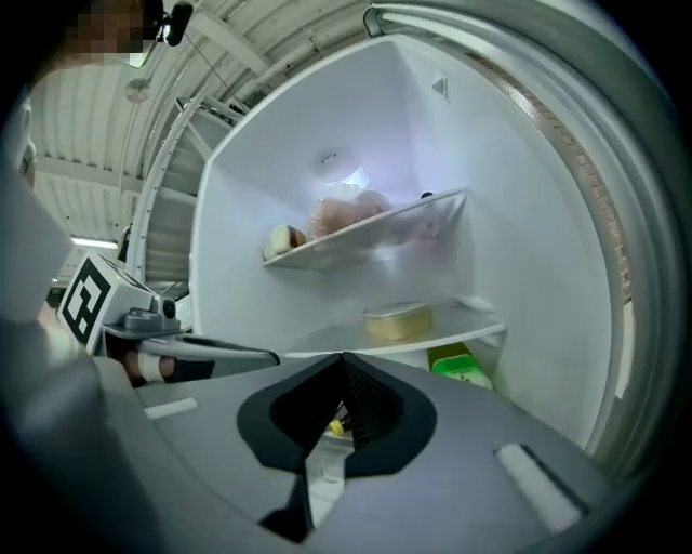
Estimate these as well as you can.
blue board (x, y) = Not in view.
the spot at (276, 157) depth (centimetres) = 30
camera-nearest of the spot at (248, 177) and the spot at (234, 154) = spot at (234, 154)
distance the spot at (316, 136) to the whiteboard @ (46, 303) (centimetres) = No whiteboard in this image.
